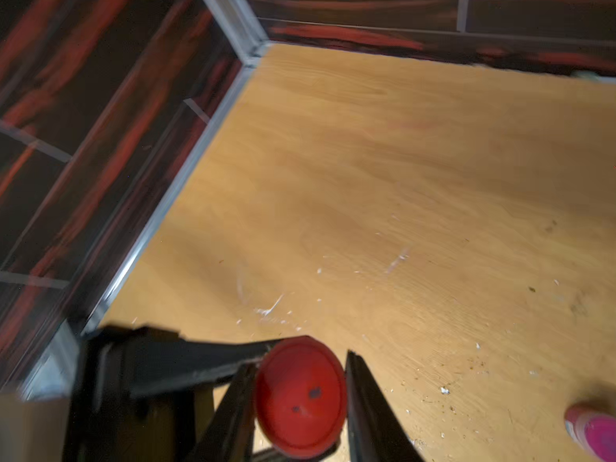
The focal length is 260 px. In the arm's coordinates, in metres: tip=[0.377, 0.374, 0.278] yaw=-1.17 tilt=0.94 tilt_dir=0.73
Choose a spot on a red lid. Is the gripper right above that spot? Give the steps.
Red lid: at (297, 402)
Spot straight below the gripper: (293, 374)
Error right in the image: about 0.005 m
Error up in the image: about -0.008 m
Image right, in the arm's axes = (cos(yaw), sin(yaw)) = (cos(-1.17), sin(-1.17)) = (0.390, -0.921)
Image up, in the arm's axes = (-sin(yaw), cos(yaw)) = (0.921, 0.390)
Move = error right * image right + error up * image up = 0.005 * (0.390, -0.921) + (-0.008) * (0.921, 0.390) = (-0.005, -0.008) m
Goal = tip + move = (0.377, 0.374) + (-0.005, -0.008) = (0.372, 0.366) m
Length of the move = sqrt((-0.005)^2 + (-0.008)^2) = 0.009 m
Lined up (within 0.02 m)? 0.009 < 0.02, so yes
